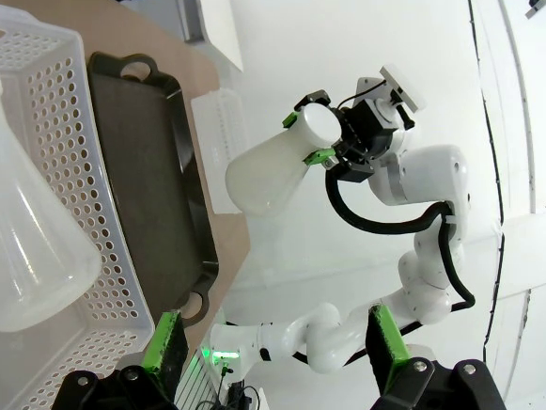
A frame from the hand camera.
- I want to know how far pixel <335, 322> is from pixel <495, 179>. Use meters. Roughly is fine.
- ~1.30m
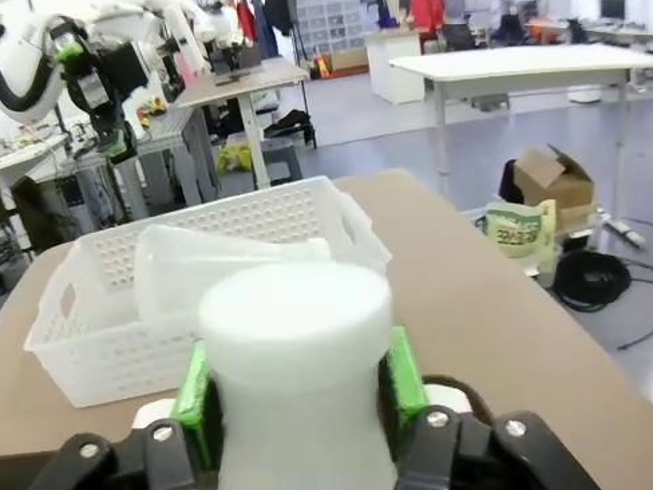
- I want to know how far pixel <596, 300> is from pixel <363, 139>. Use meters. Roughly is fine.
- ~2.69m
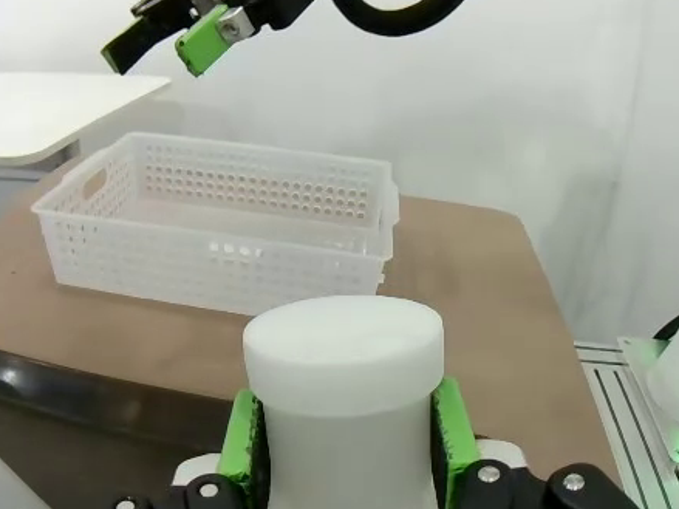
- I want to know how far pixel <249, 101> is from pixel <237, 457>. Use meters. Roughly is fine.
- ~1.26m
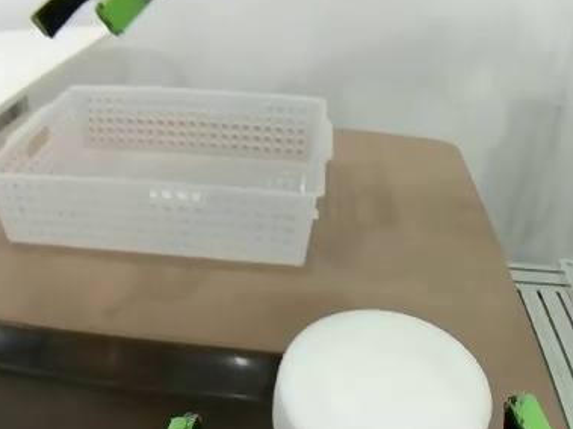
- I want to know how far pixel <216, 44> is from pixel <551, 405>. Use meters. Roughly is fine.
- ~1.14m
